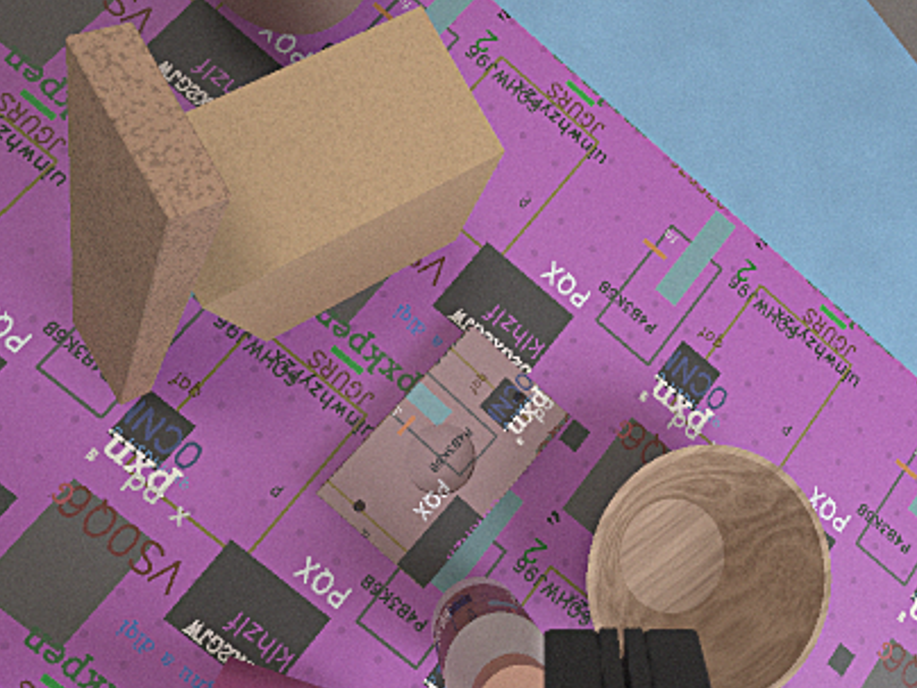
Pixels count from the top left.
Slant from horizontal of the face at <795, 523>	64 degrees
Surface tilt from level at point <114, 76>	20 degrees
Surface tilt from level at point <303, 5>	86 degrees
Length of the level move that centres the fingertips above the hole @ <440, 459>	0.4 cm
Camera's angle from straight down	7 degrees
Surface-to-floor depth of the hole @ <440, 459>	0.6 cm
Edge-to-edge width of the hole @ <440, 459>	3.2 cm
